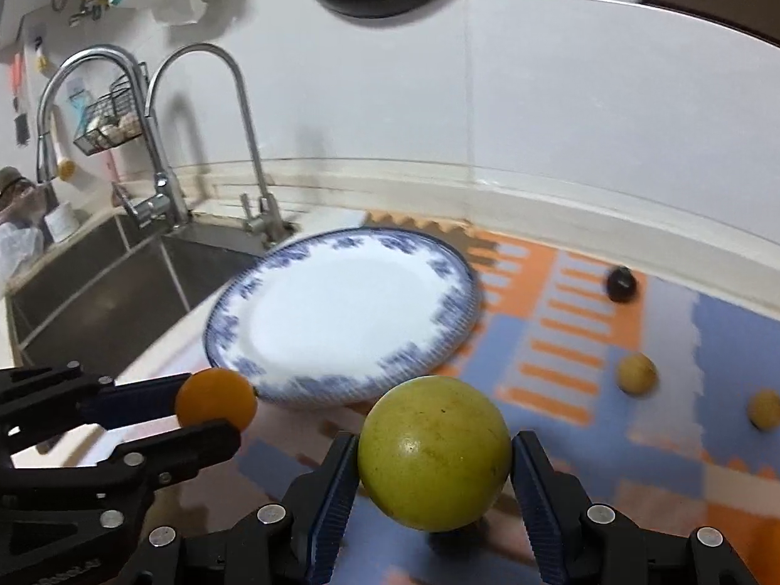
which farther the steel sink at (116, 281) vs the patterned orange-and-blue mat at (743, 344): steel sink
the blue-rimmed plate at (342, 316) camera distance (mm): 286
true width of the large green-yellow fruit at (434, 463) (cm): 5
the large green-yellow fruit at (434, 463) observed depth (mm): 99
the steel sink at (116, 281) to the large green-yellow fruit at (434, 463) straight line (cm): 58
